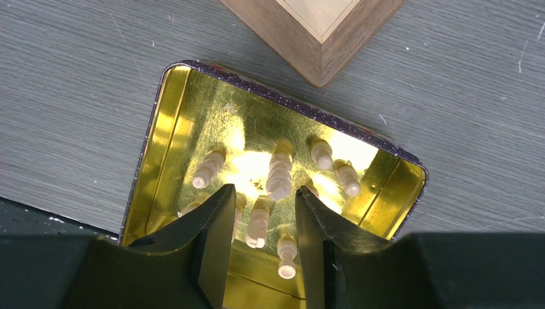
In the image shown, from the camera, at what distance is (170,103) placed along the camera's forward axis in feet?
0.617

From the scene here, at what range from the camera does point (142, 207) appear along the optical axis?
213 mm

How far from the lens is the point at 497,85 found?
0.195m

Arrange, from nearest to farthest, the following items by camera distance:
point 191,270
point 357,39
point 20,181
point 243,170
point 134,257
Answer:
1. point 134,257
2. point 191,270
3. point 357,39
4. point 243,170
5. point 20,181

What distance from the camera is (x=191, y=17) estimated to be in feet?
0.640

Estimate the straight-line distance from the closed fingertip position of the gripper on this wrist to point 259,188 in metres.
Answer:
0.082

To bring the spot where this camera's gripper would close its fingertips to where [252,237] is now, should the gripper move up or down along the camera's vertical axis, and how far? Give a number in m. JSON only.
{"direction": "down", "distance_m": 0.040}

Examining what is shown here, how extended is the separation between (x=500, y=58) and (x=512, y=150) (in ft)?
0.234

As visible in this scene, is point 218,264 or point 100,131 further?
point 100,131

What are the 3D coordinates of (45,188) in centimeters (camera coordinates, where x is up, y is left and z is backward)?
(-2.8, 20.2, -24.9)

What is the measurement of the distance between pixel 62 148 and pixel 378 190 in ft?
0.877

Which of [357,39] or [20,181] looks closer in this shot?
[357,39]

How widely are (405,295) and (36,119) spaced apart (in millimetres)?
289

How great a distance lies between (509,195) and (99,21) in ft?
1.123

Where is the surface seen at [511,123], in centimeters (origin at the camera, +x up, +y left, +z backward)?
(2.6, -17.9, -20.3)

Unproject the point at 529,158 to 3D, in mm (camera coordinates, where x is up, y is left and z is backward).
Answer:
(-1, -199, -210)

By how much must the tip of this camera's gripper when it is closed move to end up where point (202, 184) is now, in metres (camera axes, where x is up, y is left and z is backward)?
(0.000, 0.042, -0.038)

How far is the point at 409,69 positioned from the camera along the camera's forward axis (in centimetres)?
19.6

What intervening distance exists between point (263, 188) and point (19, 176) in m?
0.220

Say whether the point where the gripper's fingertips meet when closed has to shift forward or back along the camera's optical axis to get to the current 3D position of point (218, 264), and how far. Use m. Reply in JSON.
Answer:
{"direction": "back", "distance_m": 0.053}

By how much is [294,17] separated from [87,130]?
0.615 ft

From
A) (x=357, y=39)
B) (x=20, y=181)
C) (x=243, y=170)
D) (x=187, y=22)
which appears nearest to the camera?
(x=357, y=39)

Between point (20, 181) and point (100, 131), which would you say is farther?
point (20, 181)

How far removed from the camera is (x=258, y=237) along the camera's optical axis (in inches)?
8.00

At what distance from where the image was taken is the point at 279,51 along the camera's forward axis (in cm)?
17.5

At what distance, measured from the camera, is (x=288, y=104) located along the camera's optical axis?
6.23 inches

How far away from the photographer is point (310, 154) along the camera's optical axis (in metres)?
0.218
